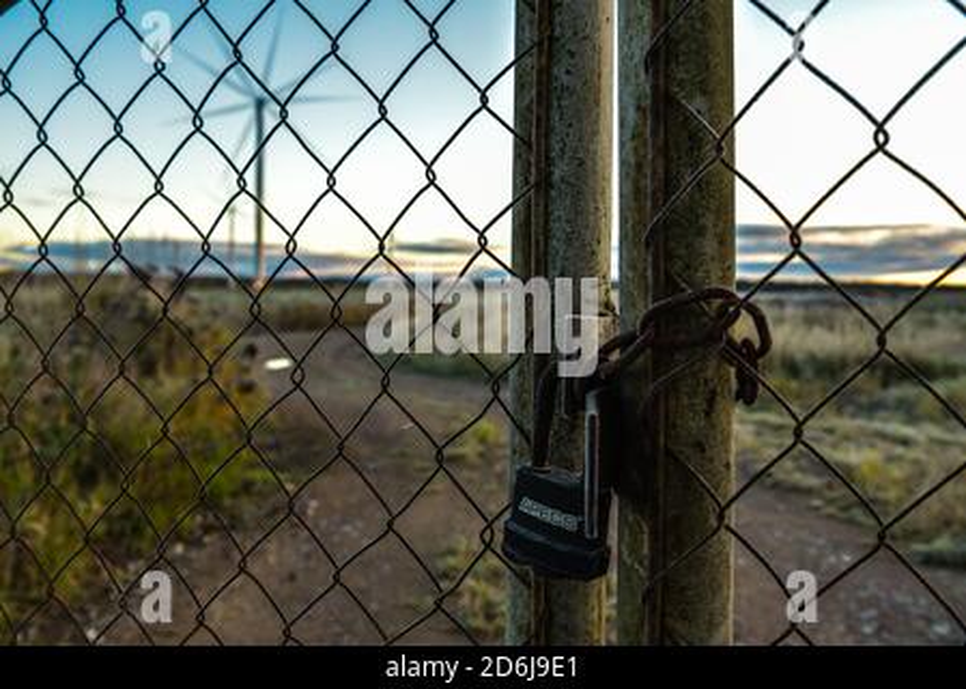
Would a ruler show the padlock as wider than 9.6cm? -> No
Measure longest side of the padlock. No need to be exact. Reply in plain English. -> It comes to about 9cm.
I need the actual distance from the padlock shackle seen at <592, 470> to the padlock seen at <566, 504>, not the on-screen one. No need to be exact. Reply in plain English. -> About 3cm, straight-line.
